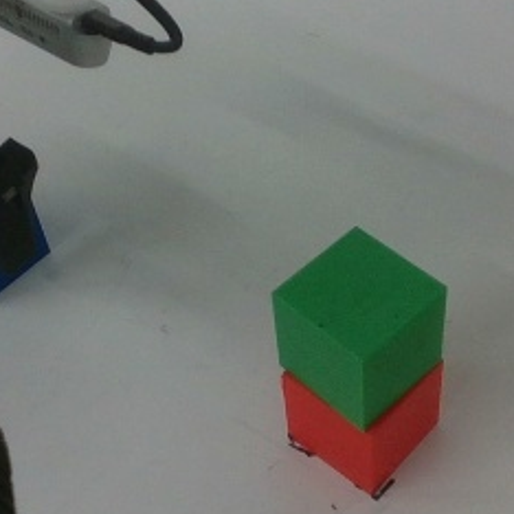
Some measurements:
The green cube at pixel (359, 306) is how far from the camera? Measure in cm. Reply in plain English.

Close to 38.5 centimeters.

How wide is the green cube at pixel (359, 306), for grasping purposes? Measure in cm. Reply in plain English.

Around 6.8 centimeters, I'd say.

